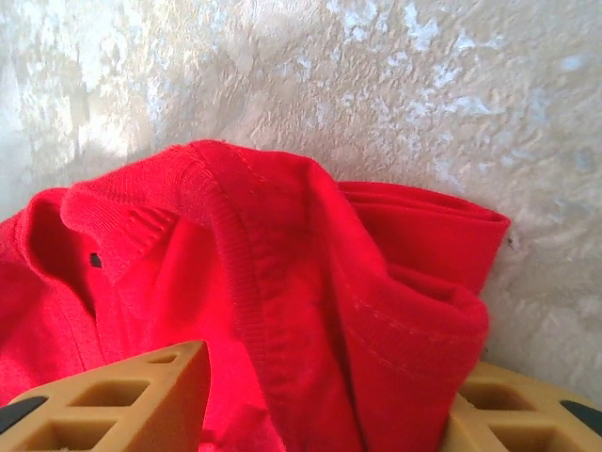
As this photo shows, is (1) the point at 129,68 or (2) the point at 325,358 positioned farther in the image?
(1) the point at 129,68

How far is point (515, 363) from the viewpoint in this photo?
0.076 meters

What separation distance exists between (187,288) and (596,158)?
0.344 ft

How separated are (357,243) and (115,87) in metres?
0.127

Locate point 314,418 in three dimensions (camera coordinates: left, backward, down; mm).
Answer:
(-3, -70, 37)

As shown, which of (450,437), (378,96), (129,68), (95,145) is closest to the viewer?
(450,437)

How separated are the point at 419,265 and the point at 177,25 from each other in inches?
4.08

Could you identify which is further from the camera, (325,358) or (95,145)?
(95,145)

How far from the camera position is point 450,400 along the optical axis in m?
0.062

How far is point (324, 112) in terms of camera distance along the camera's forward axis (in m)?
0.091

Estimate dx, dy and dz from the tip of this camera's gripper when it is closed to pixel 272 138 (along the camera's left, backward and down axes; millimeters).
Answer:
(8, -9, -57)

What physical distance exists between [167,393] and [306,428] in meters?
0.027

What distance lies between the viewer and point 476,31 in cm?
6.8

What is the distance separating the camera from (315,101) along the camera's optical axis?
3.62 inches

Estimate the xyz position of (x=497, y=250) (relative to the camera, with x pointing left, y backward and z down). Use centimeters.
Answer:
(-3.9, -7.3, 0.5)

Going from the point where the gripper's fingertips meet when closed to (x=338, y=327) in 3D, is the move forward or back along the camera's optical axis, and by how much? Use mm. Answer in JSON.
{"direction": "back", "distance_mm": 23}

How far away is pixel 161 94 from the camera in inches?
5.04

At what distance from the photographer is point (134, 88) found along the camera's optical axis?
0.451 feet

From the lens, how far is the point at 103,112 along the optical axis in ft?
0.502

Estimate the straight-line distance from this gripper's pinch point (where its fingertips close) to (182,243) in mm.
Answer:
48

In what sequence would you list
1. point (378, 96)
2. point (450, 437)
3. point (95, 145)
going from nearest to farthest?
point (450, 437), point (378, 96), point (95, 145)

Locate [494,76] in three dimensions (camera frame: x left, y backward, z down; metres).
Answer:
(-0.036, -0.068, -0.027)

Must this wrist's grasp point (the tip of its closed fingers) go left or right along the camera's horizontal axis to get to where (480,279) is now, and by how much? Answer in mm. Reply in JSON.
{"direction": "right", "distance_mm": 35}

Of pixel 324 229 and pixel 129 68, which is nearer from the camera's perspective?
pixel 324 229

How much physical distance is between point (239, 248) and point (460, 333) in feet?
0.137

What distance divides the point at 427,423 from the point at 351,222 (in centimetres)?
3.7

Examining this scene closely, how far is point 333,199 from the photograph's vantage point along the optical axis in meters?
0.073
